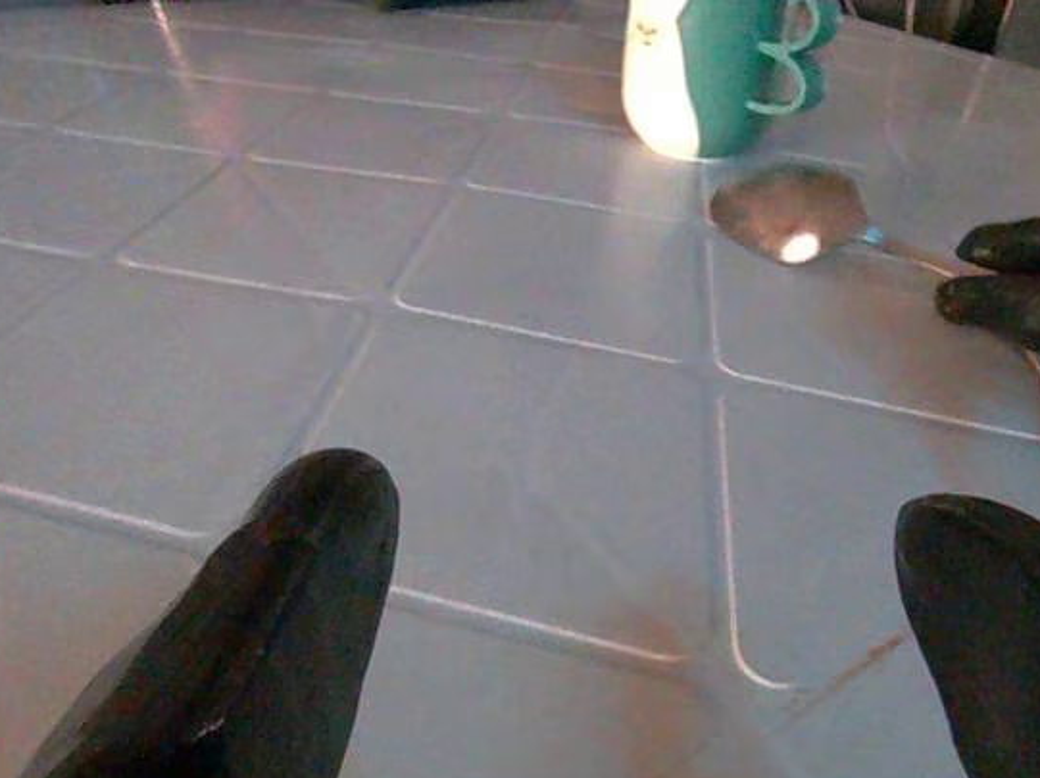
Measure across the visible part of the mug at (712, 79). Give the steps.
Real span ≈ 9.2 cm
Endpoints: (623, 79), (823, 79)
Span in pixels = 823 - 623 = 200 px
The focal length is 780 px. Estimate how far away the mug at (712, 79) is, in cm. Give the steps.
Distance from the camera = focal length × real span / span in pixels = 780 × 9.2 / 200 = 35.9 cm
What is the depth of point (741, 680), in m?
0.151
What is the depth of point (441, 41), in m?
0.528
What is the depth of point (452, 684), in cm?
14.6
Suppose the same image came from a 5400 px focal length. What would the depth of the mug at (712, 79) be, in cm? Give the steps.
Distance from the camera = focal length × real span / span in pixels = 5400 × 9.2 / 200 = 248.4 cm
